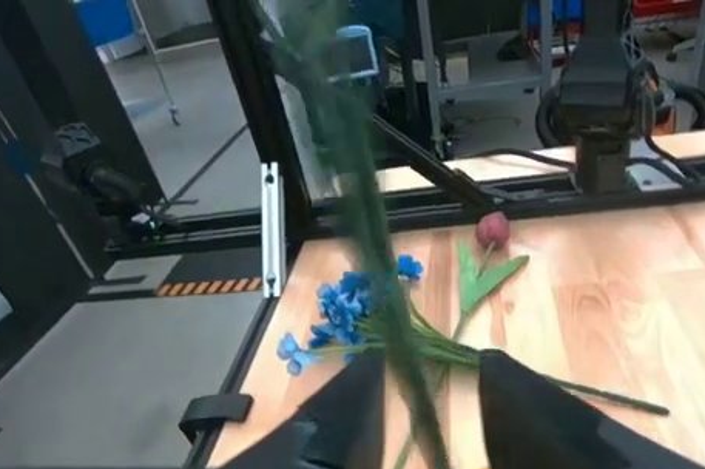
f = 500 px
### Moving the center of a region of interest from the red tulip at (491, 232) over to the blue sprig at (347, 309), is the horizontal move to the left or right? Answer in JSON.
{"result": "left"}

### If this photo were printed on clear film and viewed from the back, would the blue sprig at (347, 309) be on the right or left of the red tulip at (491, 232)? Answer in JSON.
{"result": "right"}

